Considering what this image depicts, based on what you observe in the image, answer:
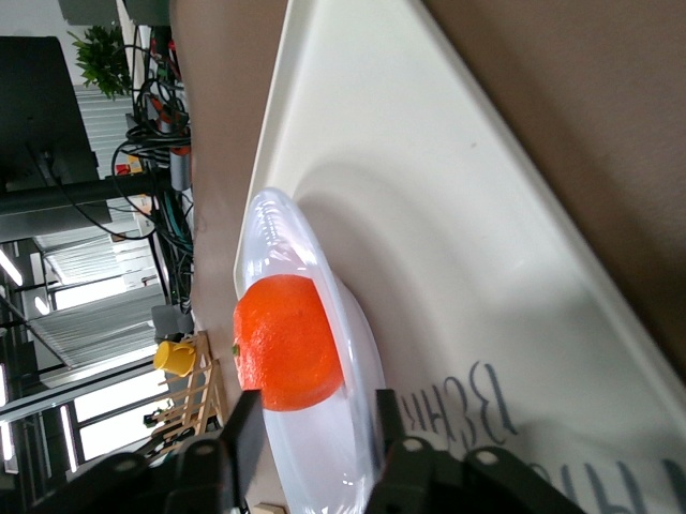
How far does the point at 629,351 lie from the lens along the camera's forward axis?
0.332ft

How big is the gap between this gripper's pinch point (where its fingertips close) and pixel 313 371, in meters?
0.035

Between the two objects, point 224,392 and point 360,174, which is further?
point 224,392

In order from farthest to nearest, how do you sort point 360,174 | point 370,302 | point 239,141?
point 239,141 → point 370,302 → point 360,174

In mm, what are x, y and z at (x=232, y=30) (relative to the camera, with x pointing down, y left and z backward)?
(-171, 85, -309)

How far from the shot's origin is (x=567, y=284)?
11.4 centimetres

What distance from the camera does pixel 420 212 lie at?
0.535 ft

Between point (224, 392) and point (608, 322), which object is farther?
point (224, 392)

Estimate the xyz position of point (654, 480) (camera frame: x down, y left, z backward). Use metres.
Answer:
(0.057, -0.080, -0.106)

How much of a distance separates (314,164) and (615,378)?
177 mm

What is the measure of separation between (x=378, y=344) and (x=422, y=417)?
0.139ft

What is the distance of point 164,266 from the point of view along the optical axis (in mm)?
1103

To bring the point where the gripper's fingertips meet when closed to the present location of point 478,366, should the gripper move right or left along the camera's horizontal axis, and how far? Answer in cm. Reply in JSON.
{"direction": "right", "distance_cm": 6.1}

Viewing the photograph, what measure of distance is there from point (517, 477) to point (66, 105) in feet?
2.699

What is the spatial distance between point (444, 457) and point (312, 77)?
7.24 inches

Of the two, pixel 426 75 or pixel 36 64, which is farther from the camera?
pixel 36 64

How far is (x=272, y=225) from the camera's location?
243 millimetres

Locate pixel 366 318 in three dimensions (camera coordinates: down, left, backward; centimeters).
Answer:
(3.2, -1.1, -22.2)

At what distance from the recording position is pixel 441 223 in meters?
0.154

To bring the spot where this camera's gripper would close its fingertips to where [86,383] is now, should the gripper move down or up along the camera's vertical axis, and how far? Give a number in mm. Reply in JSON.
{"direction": "down", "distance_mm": 292}

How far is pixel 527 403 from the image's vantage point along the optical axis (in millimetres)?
138

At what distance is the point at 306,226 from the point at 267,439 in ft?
1.701

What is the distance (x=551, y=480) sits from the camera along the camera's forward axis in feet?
0.451

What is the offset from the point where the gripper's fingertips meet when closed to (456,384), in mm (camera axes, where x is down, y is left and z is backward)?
(-8, -56, -7)

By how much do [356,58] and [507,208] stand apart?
0.097 metres

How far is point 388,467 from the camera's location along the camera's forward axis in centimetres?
10.6

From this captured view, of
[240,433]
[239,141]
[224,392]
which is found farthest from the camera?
[224,392]
